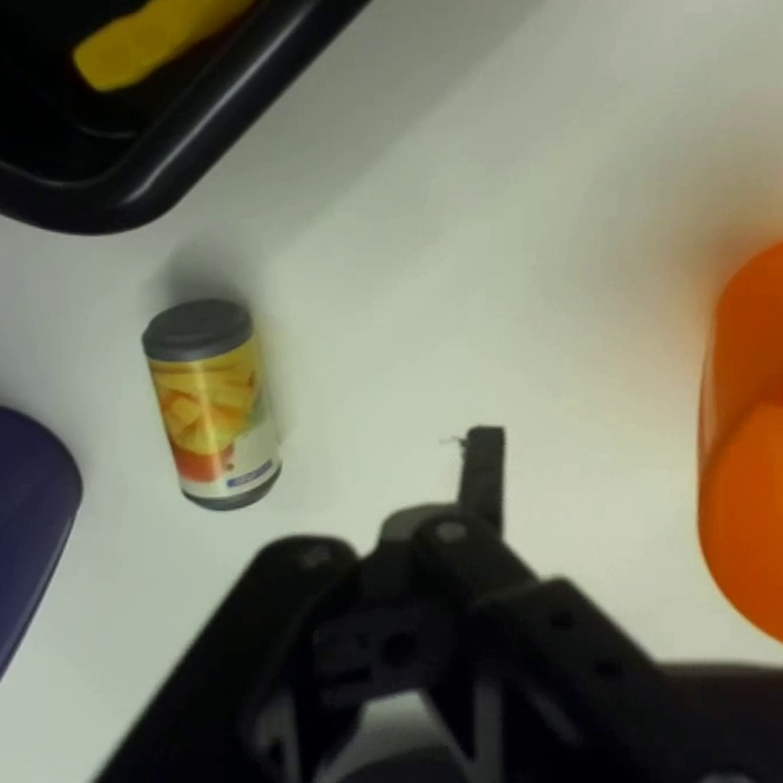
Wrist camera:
Q: Any idea how wide the small can near x=211, y=407 is?
(1) 2.6 centimetres
(2) 6.9 centimetres
(3) 4.3 centimetres
(4) 1.6 centimetres
A: (1)
Q: Let me know the length of the small can near x=211, y=407.
(1) 5.7 centimetres
(2) 9.7 centimetres
A: (1)
